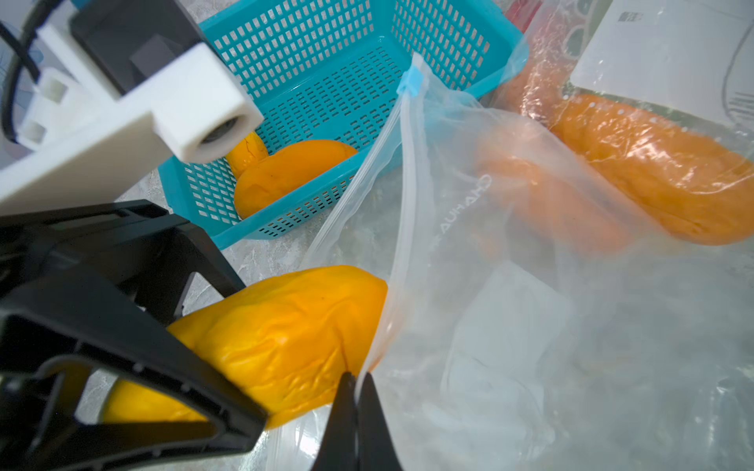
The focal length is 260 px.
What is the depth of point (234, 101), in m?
0.09
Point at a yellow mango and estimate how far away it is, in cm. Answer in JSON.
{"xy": [302, 161], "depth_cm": 29.6}
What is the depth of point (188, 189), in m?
0.26
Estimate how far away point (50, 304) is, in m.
0.06
